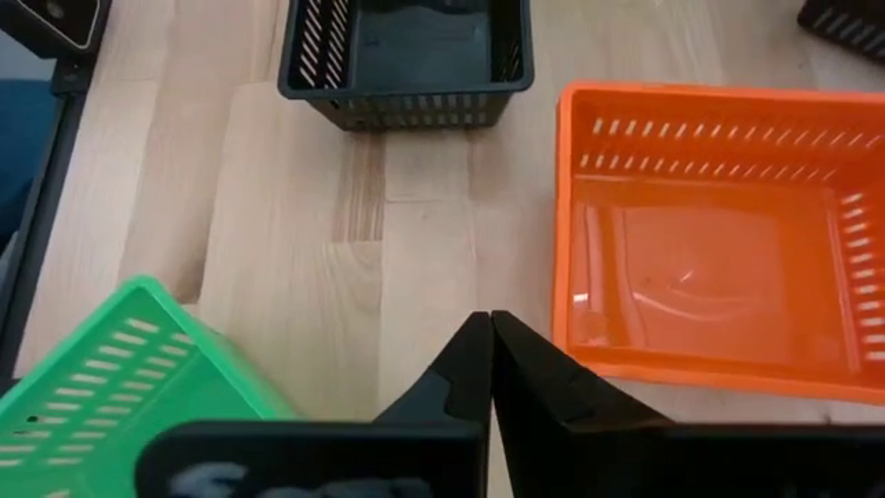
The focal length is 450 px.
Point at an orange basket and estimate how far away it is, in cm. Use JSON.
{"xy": [719, 263], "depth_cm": 21.0}
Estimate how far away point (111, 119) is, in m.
0.261
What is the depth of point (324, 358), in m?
0.213
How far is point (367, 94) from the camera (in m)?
0.191
